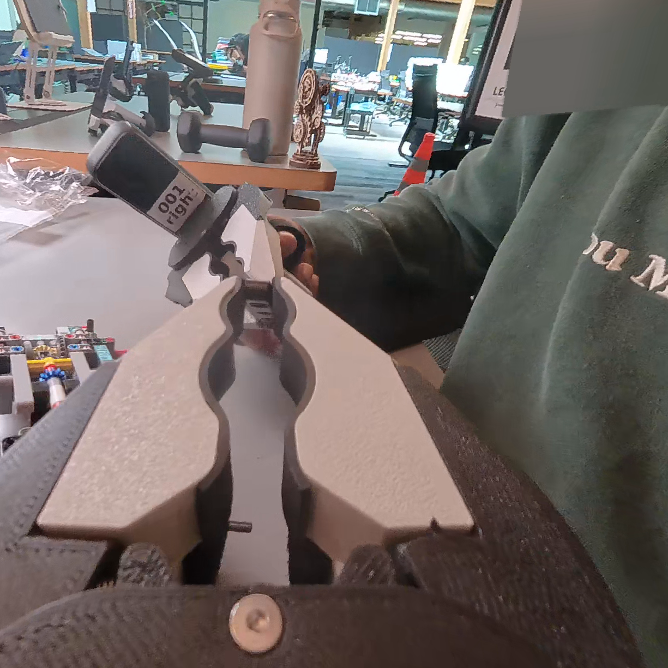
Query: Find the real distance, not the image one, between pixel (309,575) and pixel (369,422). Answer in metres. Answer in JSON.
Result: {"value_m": 0.163}
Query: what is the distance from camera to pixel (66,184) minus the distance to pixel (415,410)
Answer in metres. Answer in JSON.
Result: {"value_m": 0.445}
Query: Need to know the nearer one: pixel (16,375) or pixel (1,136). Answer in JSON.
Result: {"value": "pixel (16,375)"}
